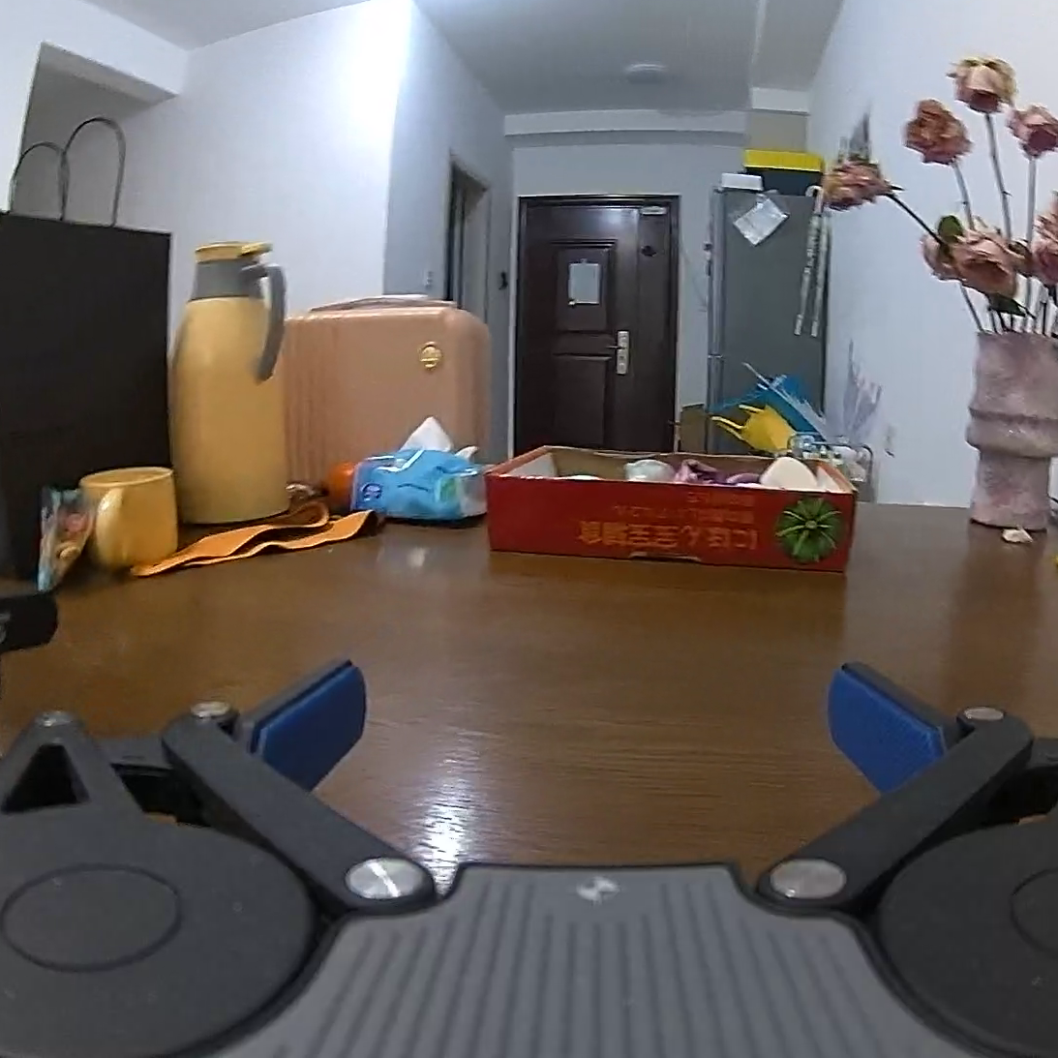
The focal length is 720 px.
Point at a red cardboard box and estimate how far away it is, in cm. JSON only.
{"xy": [541, 509], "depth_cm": 64.1}
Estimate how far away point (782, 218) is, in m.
3.17
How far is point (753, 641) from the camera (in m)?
0.45
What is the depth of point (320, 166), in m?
2.92
